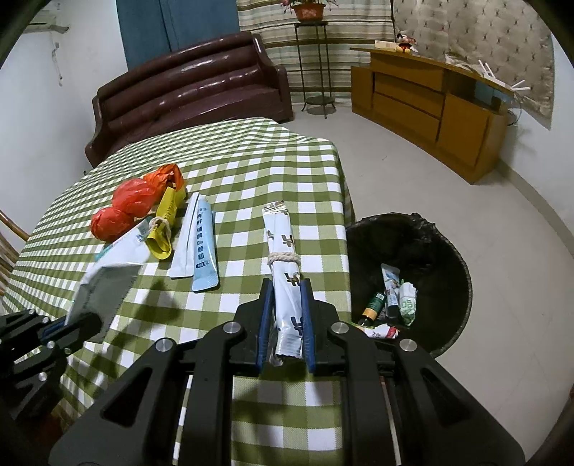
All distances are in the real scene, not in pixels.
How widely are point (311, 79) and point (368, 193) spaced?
4.733ft

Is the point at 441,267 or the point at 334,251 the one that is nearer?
the point at 334,251

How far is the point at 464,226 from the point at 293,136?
97.3 centimetres

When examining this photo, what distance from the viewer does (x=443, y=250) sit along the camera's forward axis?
267 mm

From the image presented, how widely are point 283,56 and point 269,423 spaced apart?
2439 millimetres

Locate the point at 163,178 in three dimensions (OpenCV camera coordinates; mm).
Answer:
(-132, -58, 206)

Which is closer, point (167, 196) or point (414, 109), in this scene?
point (167, 196)

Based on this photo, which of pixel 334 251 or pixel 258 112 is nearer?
pixel 334 251

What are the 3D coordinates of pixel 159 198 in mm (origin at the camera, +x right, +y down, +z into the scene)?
(-129, -34, 196)

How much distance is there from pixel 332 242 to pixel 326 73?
2164mm

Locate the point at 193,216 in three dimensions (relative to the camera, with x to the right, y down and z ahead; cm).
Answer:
(-8.4, -1.5, 18.6)

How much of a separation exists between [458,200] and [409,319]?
104.1 cm

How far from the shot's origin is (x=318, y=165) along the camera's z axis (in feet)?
0.752

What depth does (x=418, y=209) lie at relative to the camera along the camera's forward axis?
930 millimetres

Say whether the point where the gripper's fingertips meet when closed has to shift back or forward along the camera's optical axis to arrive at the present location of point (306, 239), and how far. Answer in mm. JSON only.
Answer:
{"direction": "forward", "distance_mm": 32}

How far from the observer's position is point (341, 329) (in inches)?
2.96

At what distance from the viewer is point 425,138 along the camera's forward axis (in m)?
1.195

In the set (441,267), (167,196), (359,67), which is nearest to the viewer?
(167,196)

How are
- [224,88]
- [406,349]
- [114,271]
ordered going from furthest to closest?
[224,88] > [114,271] > [406,349]

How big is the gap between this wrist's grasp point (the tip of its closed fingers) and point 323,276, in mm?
26

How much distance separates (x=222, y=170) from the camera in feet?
0.822

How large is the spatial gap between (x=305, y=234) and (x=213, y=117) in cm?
173.6

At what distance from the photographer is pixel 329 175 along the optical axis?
0.704 ft

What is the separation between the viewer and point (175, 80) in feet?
5.050

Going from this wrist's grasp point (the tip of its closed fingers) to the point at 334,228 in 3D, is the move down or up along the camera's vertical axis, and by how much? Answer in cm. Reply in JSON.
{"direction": "up", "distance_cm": 3.9}

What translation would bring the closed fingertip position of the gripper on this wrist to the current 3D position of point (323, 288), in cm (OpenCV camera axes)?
(2.1, -0.2, 0.4)

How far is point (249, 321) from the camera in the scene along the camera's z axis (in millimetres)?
83
